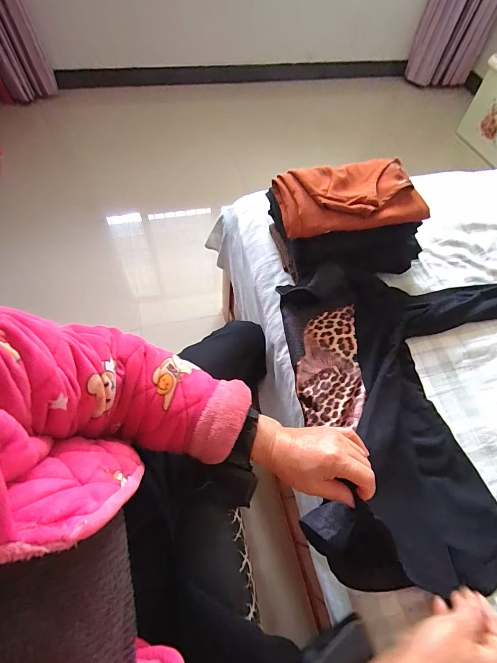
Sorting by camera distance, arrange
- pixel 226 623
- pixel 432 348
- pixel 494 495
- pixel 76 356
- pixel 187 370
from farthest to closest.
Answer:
pixel 432 348 → pixel 494 495 → pixel 226 623 → pixel 187 370 → pixel 76 356

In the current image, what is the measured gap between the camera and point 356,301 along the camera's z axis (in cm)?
63.2

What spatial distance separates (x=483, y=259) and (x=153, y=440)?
2.661 ft

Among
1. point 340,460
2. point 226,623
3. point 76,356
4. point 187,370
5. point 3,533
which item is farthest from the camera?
point 226,623

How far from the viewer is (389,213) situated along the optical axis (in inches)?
23.16

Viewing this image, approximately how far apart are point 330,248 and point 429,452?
381 millimetres

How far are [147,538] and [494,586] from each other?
47.0 cm

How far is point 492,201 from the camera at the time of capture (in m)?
0.84

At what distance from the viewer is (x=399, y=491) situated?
0.46 metres

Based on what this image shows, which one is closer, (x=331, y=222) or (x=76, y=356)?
(x=76, y=356)

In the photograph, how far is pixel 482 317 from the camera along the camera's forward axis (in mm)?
629

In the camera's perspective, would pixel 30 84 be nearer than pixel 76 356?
No

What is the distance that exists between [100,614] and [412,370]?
537 millimetres

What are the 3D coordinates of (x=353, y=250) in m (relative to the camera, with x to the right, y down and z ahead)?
(0.200, -0.154, 0.607)

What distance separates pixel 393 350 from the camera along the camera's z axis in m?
0.55

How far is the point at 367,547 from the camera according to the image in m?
0.43

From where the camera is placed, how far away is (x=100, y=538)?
0.21 m

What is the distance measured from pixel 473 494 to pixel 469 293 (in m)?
0.39

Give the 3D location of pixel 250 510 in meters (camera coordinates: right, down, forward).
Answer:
(0.009, 0.828, 1.467)

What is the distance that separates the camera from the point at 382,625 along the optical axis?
41.1cm

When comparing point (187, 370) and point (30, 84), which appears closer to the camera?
point (187, 370)

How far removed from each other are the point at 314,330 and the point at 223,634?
45.6 centimetres

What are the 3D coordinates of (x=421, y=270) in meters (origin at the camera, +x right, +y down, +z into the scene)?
(0.380, -0.135, 0.698)
